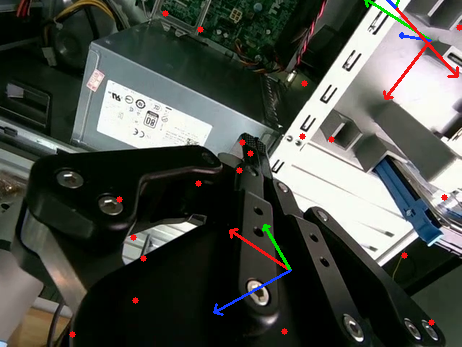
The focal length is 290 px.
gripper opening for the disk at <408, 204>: 0.8 inches
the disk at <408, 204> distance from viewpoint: 11.3 inches
